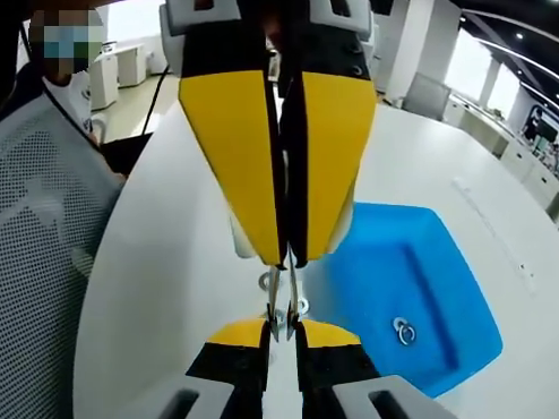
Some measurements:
From the viewpoint of this photo, the spot at pixel (x=441, y=196) is thirty-five centimetres away.
Along the camera's viewing axis, the spot at pixel (x=483, y=240) is twenty-eight centimetres out.
Straight-line distance, the spot at pixel (x=397, y=86) to the spot at pixel (x=368, y=273): four hundred forty centimetres.
